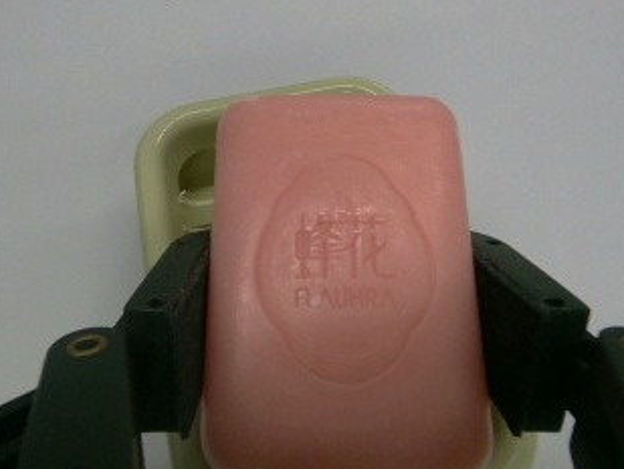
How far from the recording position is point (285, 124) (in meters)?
0.087

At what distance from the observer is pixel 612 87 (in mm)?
184

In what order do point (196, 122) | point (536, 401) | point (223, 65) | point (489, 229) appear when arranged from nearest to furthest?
point (536, 401), point (196, 122), point (489, 229), point (223, 65)

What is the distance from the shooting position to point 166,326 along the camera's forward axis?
66 millimetres

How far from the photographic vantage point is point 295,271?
3.12 inches

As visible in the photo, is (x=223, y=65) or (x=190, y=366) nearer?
(x=190, y=366)

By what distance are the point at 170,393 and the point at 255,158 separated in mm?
45

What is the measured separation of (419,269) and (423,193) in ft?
0.049

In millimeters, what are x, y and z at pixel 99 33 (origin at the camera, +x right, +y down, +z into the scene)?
(-90, -85, 180)

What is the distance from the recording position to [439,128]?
89mm

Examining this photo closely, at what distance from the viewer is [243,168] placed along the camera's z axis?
0.278ft

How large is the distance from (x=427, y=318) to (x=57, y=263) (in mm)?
122

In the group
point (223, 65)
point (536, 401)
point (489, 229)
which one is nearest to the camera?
point (536, 401)

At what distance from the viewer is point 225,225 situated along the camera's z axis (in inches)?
3.27

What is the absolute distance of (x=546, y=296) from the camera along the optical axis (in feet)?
0.239

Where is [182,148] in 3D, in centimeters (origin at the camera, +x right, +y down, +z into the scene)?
(-3.9, -2.6, 13.1)

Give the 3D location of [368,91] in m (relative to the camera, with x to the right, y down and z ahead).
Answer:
(0.017, -0.044, 0.138)

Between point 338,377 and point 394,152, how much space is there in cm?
4.3

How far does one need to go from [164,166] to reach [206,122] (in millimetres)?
19

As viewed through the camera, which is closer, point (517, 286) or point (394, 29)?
point (517, 286)

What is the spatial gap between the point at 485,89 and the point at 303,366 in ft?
0.492

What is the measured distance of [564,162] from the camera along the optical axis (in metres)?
0.169

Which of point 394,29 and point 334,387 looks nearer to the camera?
point 334,387
